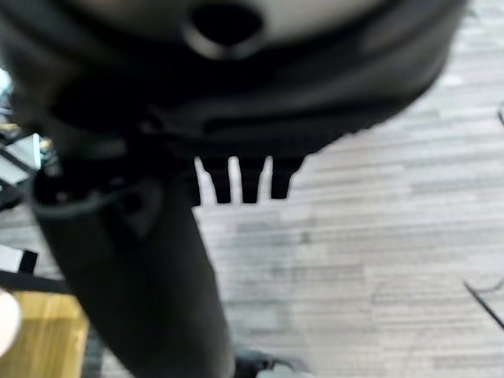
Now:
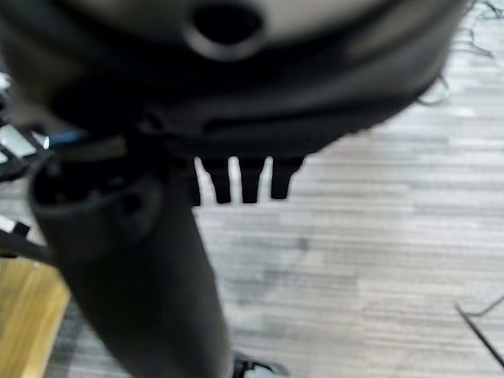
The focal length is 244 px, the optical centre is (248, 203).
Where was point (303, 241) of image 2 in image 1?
[306, 235]
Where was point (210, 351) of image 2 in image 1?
on the gripper
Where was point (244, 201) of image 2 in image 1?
on the gripper
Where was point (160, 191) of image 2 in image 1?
on the gripper
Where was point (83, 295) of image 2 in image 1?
on the gripper
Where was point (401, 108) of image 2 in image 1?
on the gripper
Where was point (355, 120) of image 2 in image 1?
on the gripper
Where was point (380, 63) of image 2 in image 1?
on the gripper
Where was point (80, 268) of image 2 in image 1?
on the gripper
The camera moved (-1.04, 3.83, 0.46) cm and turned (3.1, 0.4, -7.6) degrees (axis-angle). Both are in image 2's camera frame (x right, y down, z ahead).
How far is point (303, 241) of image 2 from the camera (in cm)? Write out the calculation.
Match in image 1: (306, 235)
Lens distortion: small
Without the rotation = (306, 235) rotated by (-3.1, -0.4, 7.6) degrees = (299, 256)
Disparity in y = 256 - 241 = 15 px
Pixels from centre = 256 - 203 = 53 px
Depth = (focal length · move down - pixels from centre · move ahead) / disparity = (244 · 3.83 - 53 · 0.46) / 15 = (934.52 - 24.38) / 15 = 910.14 / 15 = 60.7 cm
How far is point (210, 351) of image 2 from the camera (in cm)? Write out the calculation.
Match in image 1: it moves with the camera, so can't triangulate
Depth ≈ 10.2 cm
